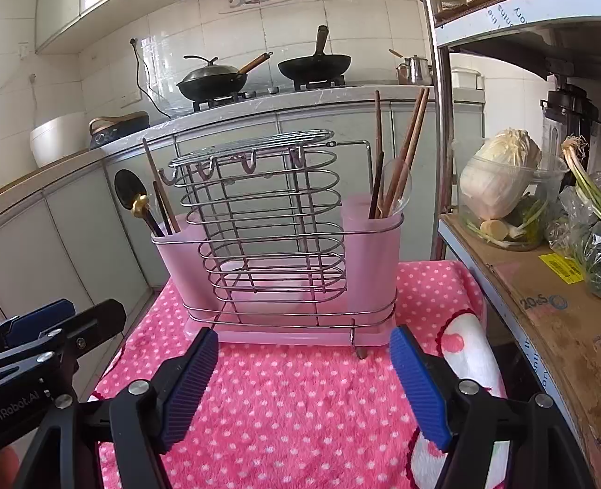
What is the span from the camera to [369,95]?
858 mm

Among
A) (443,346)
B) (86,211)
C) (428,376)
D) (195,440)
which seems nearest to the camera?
(428,376)

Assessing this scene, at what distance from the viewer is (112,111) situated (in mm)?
1381

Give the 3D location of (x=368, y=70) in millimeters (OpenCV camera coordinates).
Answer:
(350, -914, 1280)

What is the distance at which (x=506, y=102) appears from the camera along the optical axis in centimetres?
69.0

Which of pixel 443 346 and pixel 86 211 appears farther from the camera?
pixel 86 211

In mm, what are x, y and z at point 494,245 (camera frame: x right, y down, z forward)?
(327, -1, 406)

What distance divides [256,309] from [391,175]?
23.0cm

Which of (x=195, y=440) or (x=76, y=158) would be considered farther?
(x=76, y=158)

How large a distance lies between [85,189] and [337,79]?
111.3 cm

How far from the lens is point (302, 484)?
189 millimetres

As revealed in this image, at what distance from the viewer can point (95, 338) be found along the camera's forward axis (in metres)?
0.11

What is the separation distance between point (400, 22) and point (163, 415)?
5.664 feet

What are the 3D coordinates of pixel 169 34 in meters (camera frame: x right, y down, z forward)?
(-0.747, -1.197, 1.181)

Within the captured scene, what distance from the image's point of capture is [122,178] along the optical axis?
10.99 inches

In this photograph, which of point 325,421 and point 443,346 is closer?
point 325,421

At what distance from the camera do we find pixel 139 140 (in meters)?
0.95

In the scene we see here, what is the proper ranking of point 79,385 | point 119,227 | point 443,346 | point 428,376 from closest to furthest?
point 428,376, point 443,346, point 79,385, point 119,227

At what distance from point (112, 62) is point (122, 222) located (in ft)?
3.60

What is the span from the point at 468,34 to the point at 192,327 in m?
0.58

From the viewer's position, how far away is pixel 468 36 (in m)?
0.29

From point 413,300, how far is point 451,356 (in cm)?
10.5

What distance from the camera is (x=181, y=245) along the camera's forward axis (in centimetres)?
29.7
